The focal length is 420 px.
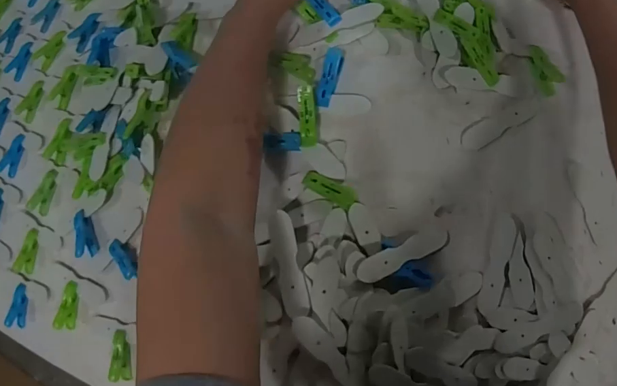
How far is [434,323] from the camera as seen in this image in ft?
1.071

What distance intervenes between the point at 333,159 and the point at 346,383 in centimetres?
19.2

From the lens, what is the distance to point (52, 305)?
1.319 ft

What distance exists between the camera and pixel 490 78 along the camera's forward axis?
1.165ft

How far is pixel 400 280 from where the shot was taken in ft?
1.128

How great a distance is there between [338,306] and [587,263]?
0.244 m

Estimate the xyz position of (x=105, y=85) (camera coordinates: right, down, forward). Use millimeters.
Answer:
(-225, -126, 416)

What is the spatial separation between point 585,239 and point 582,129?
111mm

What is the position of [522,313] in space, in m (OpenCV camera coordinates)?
(0.191, 0.104, 0.328)

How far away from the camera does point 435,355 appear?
1.052 feet

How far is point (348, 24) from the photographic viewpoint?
0.367 meters

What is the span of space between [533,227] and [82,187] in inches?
17.41

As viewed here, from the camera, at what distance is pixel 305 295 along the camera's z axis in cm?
32.4

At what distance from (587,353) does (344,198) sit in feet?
0.912

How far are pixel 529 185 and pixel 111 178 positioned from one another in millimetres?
409

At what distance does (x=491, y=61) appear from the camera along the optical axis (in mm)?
362

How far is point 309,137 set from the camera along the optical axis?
36.4 cm

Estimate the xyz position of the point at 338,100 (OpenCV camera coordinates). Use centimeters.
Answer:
(2.7, -8.7, 38.6)
